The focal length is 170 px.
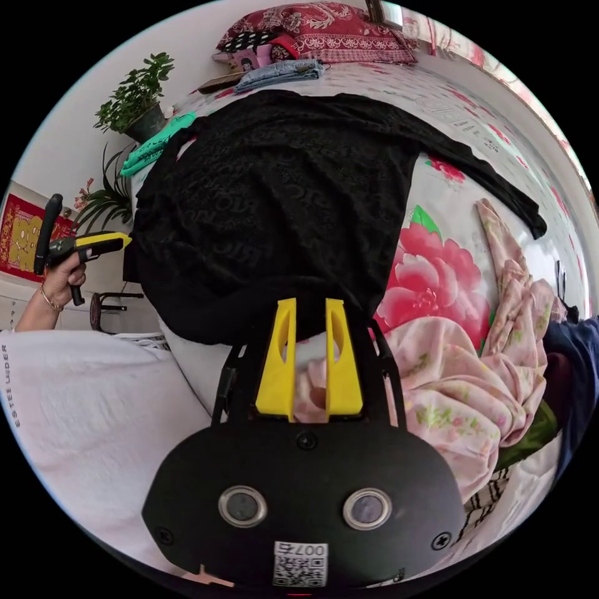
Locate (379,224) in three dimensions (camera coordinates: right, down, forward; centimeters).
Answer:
(11.7, -12.0, 22.7)

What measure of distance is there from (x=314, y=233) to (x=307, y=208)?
5.1cm

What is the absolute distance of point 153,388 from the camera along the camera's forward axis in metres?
0.219

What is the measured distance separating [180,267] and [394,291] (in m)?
0.359

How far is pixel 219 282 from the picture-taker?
0.853 ft

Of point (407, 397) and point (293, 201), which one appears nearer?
point (407, 397)

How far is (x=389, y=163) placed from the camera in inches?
9.40

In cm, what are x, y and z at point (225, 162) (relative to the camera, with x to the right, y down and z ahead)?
(-17.3, -33.2, 30.2)

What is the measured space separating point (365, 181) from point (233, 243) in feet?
0.829

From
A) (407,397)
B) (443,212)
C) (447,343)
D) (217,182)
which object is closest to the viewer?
(407,397)

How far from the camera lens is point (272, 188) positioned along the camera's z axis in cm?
27.0

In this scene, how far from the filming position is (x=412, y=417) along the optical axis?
13.5cm

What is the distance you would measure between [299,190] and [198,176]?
0.276 metres

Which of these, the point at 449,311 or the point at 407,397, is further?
the point at 449,311

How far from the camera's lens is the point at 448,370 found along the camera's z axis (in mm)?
168

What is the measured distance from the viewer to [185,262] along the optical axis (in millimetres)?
270

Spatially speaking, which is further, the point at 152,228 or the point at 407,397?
the point at 152,228

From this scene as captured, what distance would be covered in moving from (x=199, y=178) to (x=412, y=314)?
51.6 centimetres

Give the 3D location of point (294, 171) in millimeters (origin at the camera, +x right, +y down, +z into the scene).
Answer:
(-10, -250, 269)

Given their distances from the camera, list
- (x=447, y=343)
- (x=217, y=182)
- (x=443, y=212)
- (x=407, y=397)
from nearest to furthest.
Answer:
(x=407, y=397), (x=447, y=343), (x=443, y=212), (x=217, y=182)

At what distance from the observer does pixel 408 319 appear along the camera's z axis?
217 mm

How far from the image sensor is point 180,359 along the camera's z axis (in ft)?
0.936

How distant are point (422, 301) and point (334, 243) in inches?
6.08
